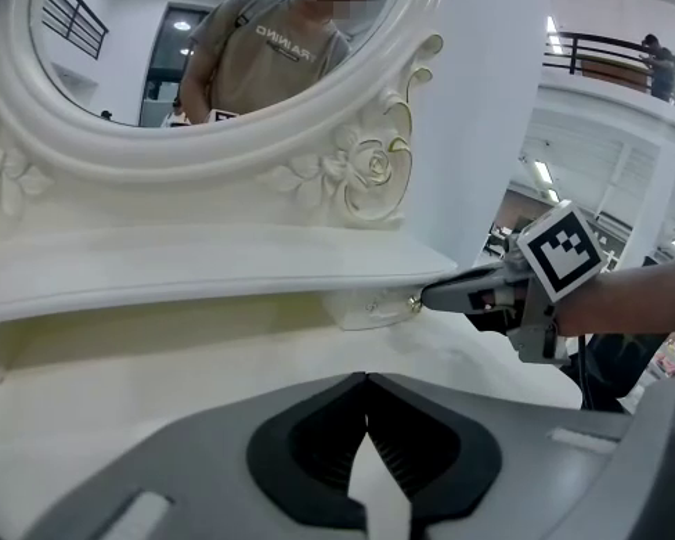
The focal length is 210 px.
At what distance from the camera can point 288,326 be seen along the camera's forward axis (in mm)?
242

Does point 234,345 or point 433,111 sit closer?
point 234,345

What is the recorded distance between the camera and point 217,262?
157mm

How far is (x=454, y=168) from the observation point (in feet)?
1.235

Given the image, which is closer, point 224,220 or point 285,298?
point 224,220

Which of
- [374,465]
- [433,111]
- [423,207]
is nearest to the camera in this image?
[374,465]

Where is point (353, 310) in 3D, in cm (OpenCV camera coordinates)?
(1.8, 4.7, 23.9)

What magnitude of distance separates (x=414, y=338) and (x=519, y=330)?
135 mm

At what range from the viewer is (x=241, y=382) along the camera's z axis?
16.8cm

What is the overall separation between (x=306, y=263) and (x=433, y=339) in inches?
8.32

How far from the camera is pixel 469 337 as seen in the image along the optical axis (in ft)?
0.943

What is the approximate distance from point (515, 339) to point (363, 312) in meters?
0.175

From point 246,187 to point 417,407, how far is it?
0.808 feet

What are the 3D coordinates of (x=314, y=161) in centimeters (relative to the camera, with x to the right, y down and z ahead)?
(-3.0, -13.1, 23.8)

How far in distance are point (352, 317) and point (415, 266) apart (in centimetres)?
9.9

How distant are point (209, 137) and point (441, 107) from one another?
1.160 feet

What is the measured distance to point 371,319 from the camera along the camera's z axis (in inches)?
9.91

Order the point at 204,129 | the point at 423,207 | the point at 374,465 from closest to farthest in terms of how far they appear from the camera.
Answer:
the point at 374,465, the point at 204,129, the point at 423,207

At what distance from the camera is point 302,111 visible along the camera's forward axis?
18.7 cm

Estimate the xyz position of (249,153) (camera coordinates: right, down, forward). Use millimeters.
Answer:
(-90, -116, 189)

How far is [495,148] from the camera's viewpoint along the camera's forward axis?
0.429 m

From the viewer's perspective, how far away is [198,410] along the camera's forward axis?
0.445ft

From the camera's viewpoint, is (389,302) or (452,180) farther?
(452,180)
